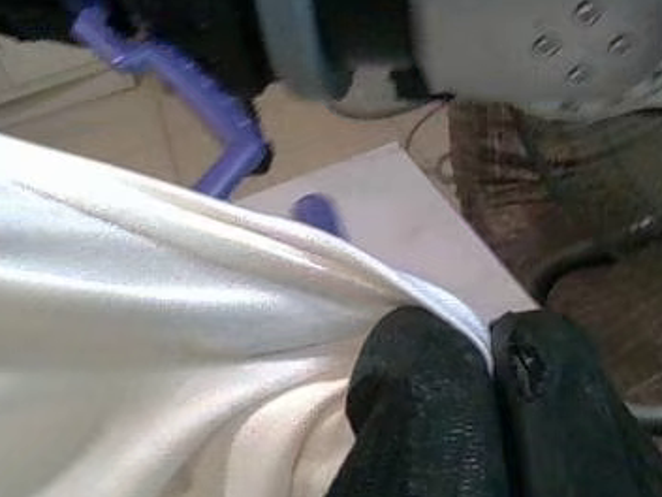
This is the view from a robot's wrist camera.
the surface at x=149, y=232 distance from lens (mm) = 104
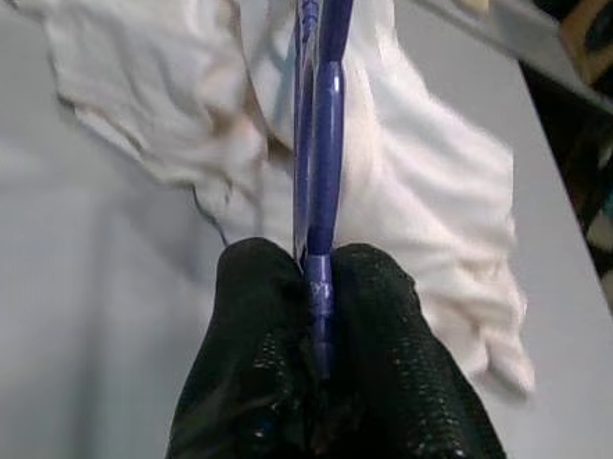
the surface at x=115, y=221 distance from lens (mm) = 255
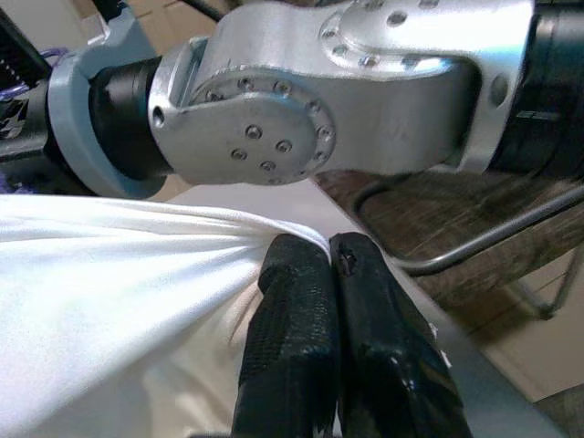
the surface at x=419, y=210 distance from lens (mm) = 676
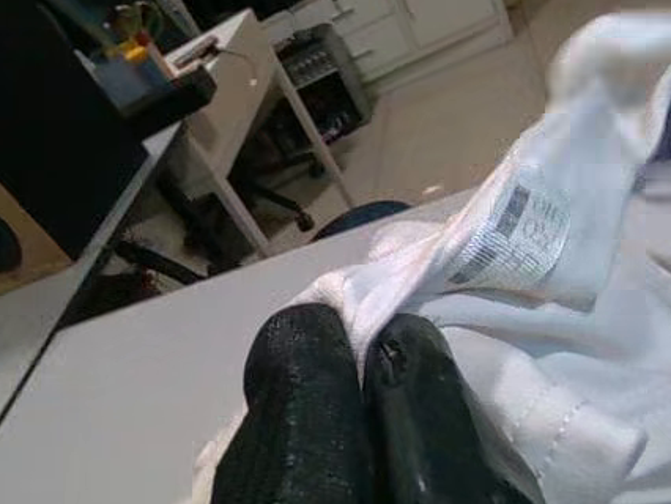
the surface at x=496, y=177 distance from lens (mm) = 110
